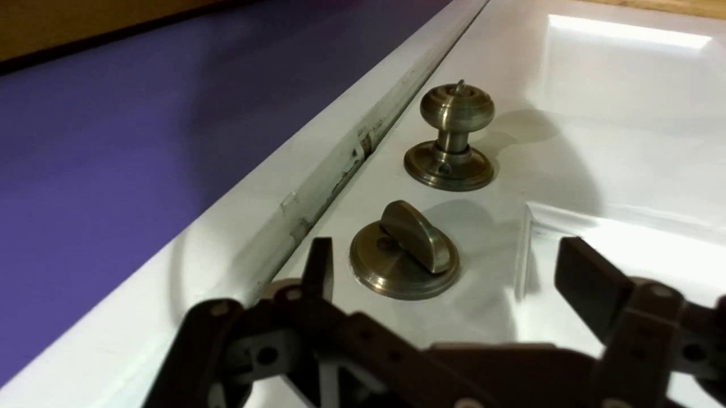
the raised thumb-turn @ (416, 236) width estimate	0.8 in
camera proximity the brass door knob @ (456, 111) vs the raised thumb-turn @ (416, 236)	The raised thumb-turn
the raised thumb-turn @ (416, 236) length estimate	1.9 in
the top lock @ (386, 269) distance from viewpoint	8.7 in
